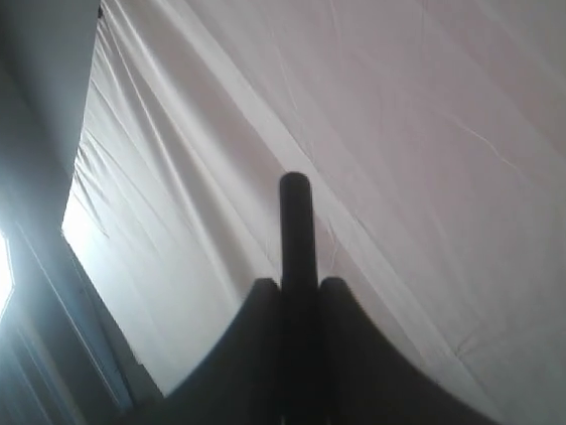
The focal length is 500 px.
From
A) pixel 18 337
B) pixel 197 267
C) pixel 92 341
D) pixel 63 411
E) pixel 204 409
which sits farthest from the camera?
pixel 18 337

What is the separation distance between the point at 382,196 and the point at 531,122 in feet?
0.72

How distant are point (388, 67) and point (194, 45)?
1.313 ft

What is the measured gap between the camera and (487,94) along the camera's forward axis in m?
0.47

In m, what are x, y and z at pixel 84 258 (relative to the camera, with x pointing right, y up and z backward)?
(-0.814, -0.186, -2.071)

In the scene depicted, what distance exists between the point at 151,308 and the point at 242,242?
776 mm

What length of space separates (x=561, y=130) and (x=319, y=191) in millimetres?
354

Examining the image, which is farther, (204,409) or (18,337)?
(18,337)

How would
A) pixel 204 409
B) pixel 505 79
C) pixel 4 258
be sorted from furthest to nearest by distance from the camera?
pixel 4 258
pixel 505 79
pixel 204 409

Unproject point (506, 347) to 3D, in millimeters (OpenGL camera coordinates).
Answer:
(260, -157, -590)

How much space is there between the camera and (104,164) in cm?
141.8

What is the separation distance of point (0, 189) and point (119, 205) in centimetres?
242.6

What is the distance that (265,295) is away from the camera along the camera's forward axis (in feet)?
0.35

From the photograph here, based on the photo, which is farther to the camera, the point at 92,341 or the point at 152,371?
the point at 92,341

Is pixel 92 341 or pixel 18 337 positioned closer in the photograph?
pixel 92 341

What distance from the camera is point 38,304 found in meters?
3.30

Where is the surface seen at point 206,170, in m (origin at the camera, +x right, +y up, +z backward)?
(-0.149, 0.082, -0.971)

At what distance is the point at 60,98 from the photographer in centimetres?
217.8

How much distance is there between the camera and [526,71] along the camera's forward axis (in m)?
0.44

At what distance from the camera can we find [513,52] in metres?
0.44

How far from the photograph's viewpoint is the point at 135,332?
1.91 m

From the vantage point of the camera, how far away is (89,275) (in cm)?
212.6

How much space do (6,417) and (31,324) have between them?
839mm
